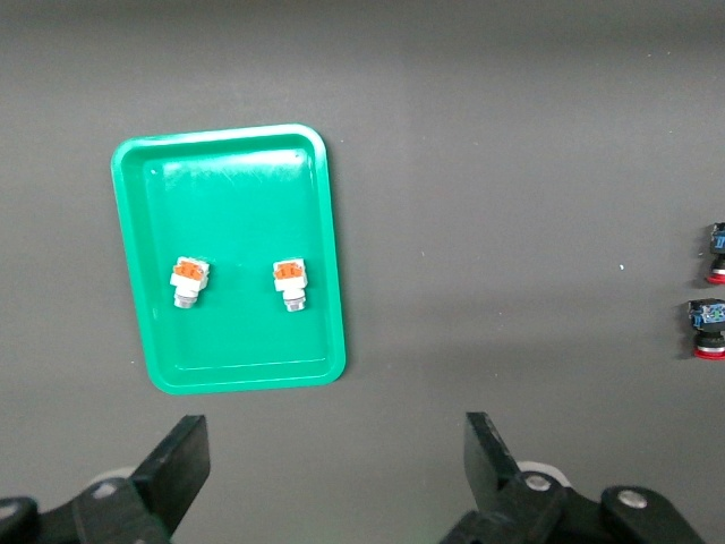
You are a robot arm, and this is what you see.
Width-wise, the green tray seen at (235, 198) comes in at 26.3 cm.
